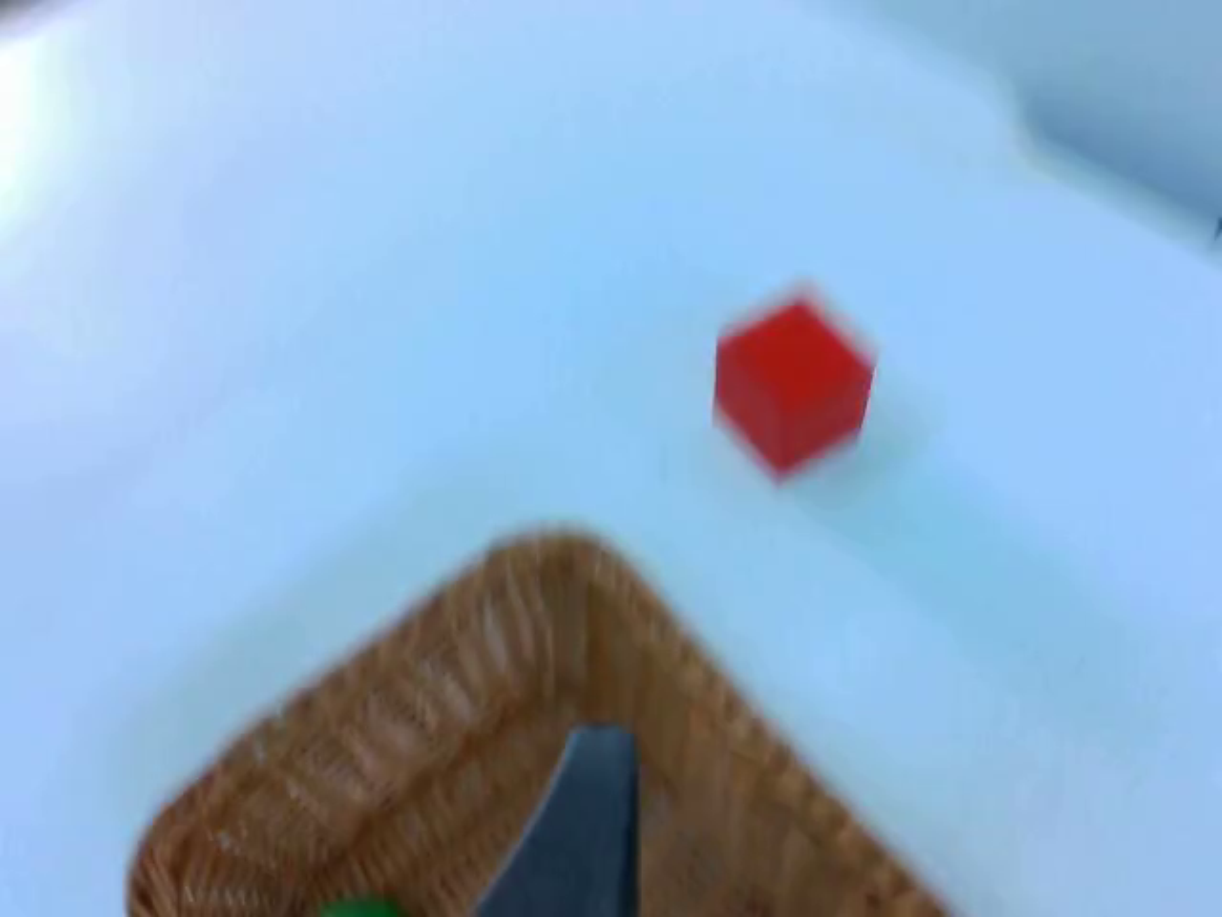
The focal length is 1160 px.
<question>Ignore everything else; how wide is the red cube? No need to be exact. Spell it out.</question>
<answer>six centimetres</answer>
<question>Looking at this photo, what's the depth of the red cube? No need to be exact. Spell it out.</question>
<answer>forty-seven centimetres</answer>
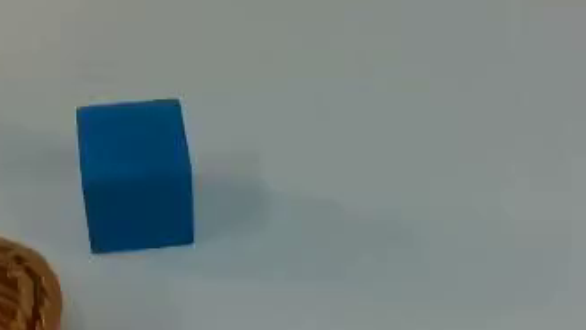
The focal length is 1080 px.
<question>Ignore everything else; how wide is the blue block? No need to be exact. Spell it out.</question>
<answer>five centimetres</answer>
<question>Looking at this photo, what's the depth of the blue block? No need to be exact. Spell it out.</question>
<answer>forty-eight centimetres</answer>
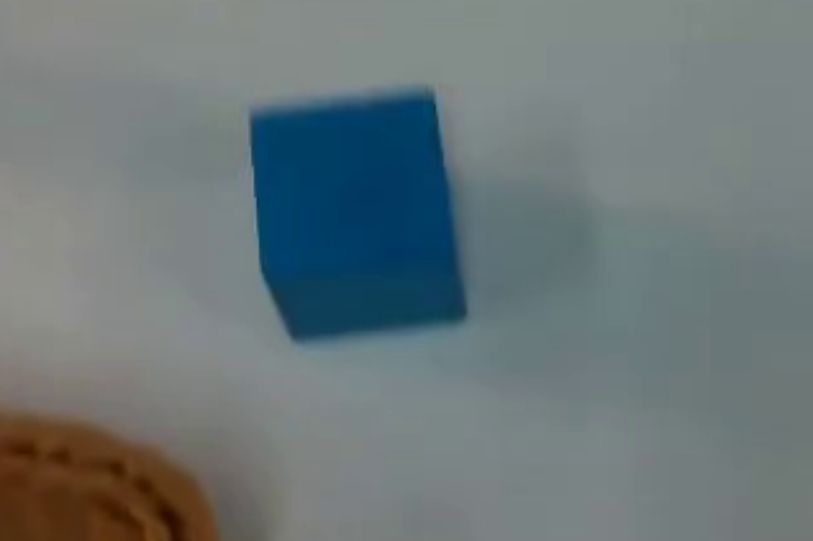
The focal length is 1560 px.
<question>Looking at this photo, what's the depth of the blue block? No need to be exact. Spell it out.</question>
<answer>forty centimetres</answer>
